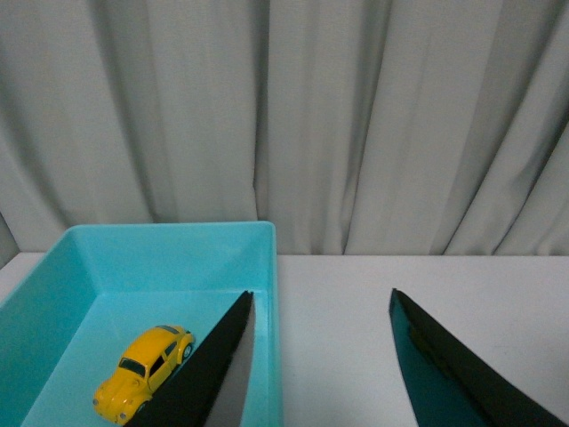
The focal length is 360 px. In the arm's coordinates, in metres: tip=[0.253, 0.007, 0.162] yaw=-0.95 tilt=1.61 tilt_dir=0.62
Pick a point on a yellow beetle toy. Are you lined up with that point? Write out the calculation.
Yellow beetle toy: at (142, 372)
Spot straight below the gripper: below the image
Error right in the image: about -0.133 m
Error up in the image: about 0.139 m
Image right, in the arm's axes = (cos(yaw), sin(yaw)) = (cos(-0.95), sin(-0.95)) = (0.582, -0.813)
Image up, in the arm's axes = (-sin(yaw), cos(yaw)) = (0.813, 0.582)
Move = error right * image right + error up * image up = -0.133 * (0.582, -0.813) + 0.139 * (0.813, 0.582) = (0.036, 0.189) m
Goal = tip + move = (0.253, 0.007) + (0.036, 0.189) = (0.289, 0.196) m
Distance to move = sqrt(0.036^2 + 0.189^2) = 0.192 m
Lined up (within 0.02 m)? 0.192 >= 0.02, so no
